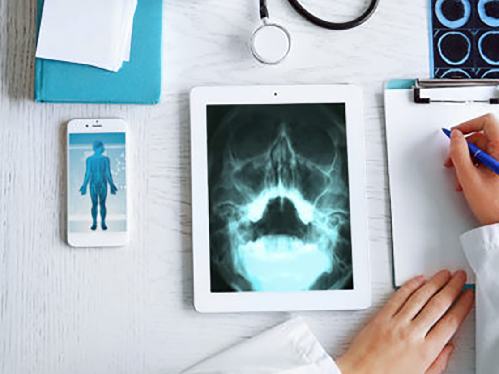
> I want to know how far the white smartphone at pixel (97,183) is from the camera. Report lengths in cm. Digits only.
94.8
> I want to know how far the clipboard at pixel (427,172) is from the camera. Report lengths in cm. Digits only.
95.7
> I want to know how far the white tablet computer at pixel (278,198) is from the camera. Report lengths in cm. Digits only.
95.0
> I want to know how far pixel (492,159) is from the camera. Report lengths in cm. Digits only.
92.9
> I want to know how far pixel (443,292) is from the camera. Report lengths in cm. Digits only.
93.2
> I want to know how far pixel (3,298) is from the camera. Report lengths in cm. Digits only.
94.2
